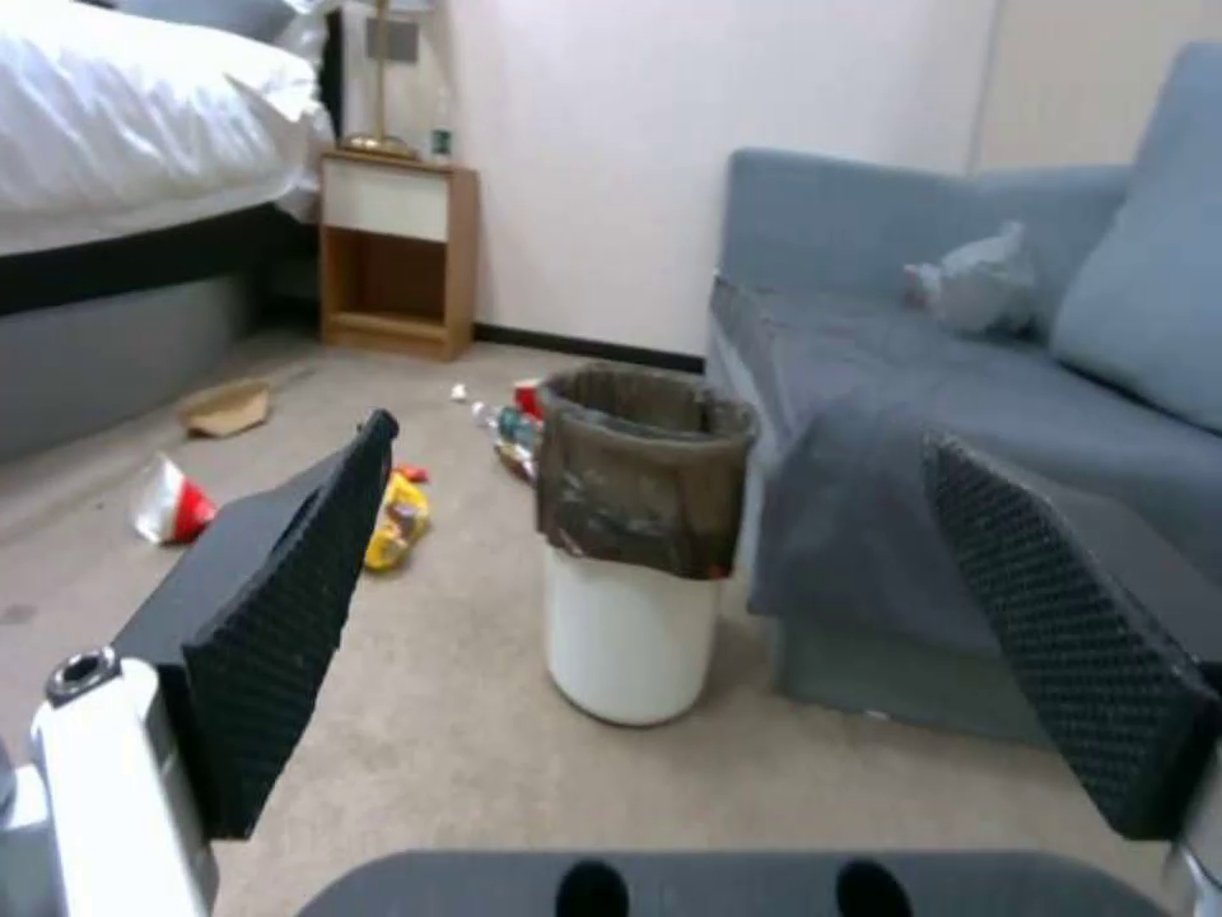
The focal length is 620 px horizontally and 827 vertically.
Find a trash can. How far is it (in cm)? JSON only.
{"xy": [642, 450], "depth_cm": 58.2}
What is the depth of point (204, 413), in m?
1.182
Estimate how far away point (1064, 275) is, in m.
1.207
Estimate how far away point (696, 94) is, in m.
1.907
